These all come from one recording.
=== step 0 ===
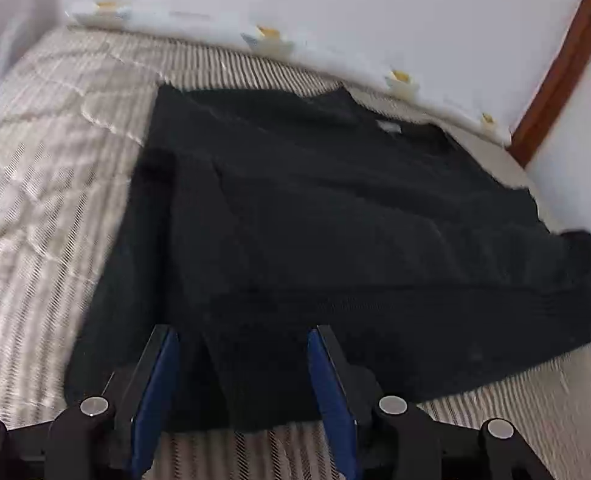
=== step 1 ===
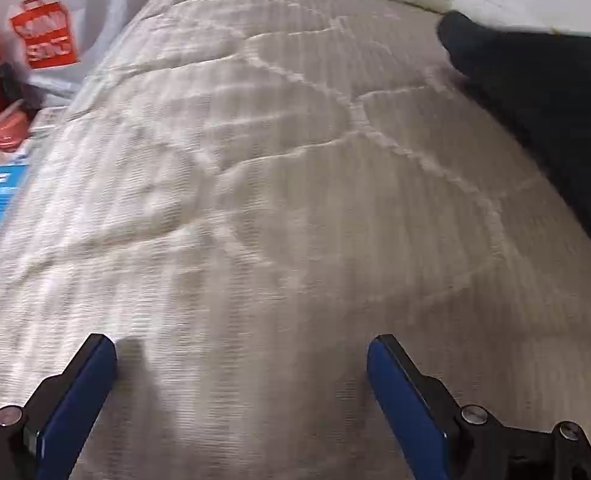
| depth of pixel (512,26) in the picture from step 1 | 39.1 cm |
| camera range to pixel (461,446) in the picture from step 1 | 6.9 cm |
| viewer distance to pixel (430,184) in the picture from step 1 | 18.6 cm |
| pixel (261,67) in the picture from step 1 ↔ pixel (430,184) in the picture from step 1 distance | 13.0 cm |
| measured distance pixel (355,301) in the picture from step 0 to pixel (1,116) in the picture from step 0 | 30.7 cm |
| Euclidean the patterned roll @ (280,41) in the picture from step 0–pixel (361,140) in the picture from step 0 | 22.4 cm |
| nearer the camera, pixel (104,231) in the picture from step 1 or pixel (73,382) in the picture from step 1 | pixel (73,382) in the picture from step 1 |
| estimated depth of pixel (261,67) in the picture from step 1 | 22.6 cm |
